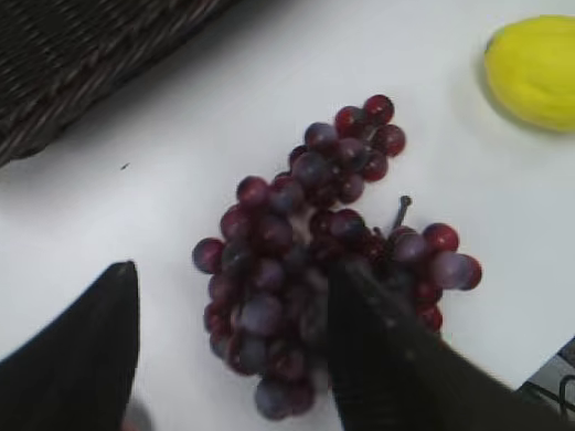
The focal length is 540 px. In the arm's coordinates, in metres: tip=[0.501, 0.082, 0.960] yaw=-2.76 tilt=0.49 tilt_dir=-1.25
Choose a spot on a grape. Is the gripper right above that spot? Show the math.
Grape: at (332, 229)
Where the gripper would land: (218, 262)
Error right in the picture ≈ 0.060 m
Error up in the picture ≈ 0.017 m
Picture right, in the arm's axes = (cos(yaw), sin(yaw)) = (cos(-2.76), sin(-2.76)) = (-0.928, -0.372)
Picture up, in the arm's axes = (-sin(yaw), cos(yaw)) = (0.372, -0.928)
Move = error right × picture right + error up × picture up = 0.060 × (-0.928, -0.372) + 0.017 × (0.372, -0.928) = (-0.049, -0.038) m
New position = tip + move = (0.501, 0.082) + (-0.049, -0.038) = (0.452, 0.044) m
Distance to move = √((-0.049)² + (-0.038)²) = 0.062 m
Lined up (within 0.02 m)? 0.062 ≥ 0.02, so no
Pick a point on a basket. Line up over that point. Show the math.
Basket: at (35, 19)
Where the gripper would land: (218, 262)
Error right in the picture ≈ -0.112 m
Error up in the picture ≈ 0.143 m
Picture right, in the arm's axes = (cos(yaw), sin(yaw)) = (cos(-2.76), sin(-2.76)) = (-0.928, -0.372)
Picture up, in the arm's axes = (-sin(yaw), cos(yaw)) = (0.372, -0.928)
Move = error right × picture right + error up × picture up = -0.112 × (-0.928, -0.372) + 0.143 × (0.372, -0.928) = (0.157, -0.091) m
New position = tip + move = (0.501, 0.082) + (0.157, -0.091) = (0.658, -0.009) m
Distance to move = √(0.157² + (-0.091)²) = 0.181 m
Already lined up (within 0.02 m)? 0.181 ≥ 0.02, so no
